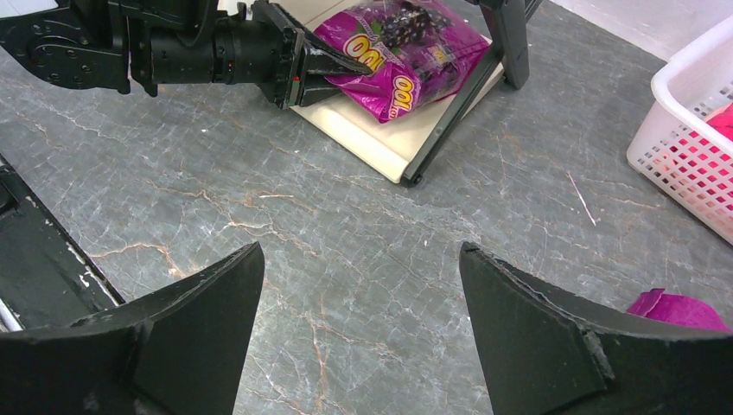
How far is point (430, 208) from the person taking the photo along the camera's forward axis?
0.38m

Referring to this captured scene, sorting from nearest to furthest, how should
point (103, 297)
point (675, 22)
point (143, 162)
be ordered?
point (103, 297)
point (143, 162)
point (675, 22)

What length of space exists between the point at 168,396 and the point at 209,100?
41.3 cm

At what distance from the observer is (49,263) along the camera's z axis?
0.33 m

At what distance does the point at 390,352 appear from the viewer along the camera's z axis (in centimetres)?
31.4

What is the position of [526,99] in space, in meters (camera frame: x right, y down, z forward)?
(0.206, -0.139, 0.473)

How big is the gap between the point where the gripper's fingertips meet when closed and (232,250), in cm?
23.1

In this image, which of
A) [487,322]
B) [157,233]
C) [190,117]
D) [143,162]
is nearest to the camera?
[487,322]

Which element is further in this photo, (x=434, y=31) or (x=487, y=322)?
(x=434, y=31)

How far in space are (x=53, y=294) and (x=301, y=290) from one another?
0.21 m

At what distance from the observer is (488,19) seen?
0.779ft

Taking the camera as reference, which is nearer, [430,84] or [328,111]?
[430,84]

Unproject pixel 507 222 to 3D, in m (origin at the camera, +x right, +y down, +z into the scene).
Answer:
(0.147, 0.014, 0.384)

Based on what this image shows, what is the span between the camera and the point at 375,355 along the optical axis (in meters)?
0.31

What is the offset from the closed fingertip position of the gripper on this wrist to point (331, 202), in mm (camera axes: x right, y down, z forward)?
(-32, -23, 228)

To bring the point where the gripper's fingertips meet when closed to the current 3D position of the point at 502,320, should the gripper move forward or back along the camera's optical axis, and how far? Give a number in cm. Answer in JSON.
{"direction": "back", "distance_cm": 4.5}

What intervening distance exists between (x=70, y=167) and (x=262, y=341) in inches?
10.57

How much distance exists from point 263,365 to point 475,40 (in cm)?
38.9

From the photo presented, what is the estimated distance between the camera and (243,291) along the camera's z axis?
124 millimetres

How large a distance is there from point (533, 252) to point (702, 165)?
0.576 feet

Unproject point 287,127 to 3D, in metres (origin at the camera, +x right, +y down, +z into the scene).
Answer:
(-0.087, -0.091, 0.420)

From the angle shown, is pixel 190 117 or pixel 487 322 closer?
pixel 487 322

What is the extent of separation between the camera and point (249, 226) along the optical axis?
1.175ft

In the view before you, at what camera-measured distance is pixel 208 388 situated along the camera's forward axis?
9.7cm

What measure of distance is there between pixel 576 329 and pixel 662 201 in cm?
45.3

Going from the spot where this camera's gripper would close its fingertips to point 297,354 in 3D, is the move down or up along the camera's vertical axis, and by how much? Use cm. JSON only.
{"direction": "down", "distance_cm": 10.3}

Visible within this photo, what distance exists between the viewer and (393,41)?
15.06 inches
